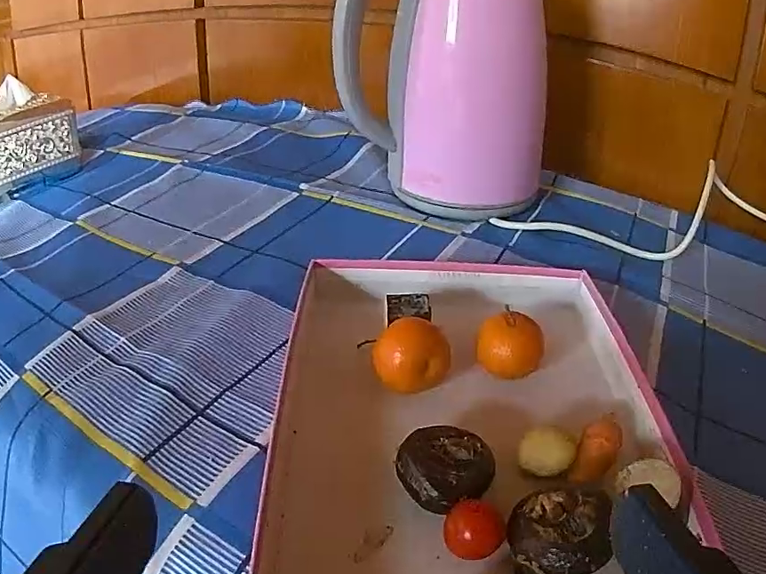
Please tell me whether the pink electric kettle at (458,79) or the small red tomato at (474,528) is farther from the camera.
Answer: pink electric kettle
